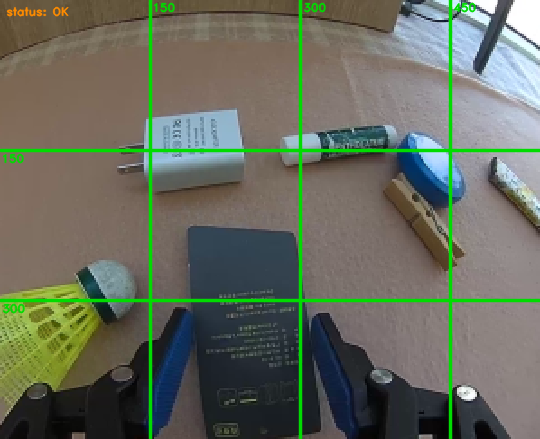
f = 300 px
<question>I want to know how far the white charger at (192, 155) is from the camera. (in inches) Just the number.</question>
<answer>5.2</answer>
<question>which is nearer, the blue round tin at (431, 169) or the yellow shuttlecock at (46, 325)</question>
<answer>yellow shuttlecock</answer>
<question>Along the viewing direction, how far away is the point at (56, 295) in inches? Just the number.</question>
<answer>3.7</answer>
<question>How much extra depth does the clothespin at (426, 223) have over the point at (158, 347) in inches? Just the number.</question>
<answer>2.4</answer>
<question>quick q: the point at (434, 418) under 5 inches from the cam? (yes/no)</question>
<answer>yes</answer>
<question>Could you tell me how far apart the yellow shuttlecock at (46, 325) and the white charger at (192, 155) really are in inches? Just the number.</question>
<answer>3.8</answer>
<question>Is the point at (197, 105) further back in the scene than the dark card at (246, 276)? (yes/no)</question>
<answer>yes</answer>
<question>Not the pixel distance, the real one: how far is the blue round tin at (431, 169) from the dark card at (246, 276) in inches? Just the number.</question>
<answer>4.5</answer>
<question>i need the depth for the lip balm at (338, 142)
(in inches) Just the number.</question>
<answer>6.1</answer>
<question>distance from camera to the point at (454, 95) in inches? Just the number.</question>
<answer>8.4</answer>
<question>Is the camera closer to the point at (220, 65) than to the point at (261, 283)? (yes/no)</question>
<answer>no</answer>
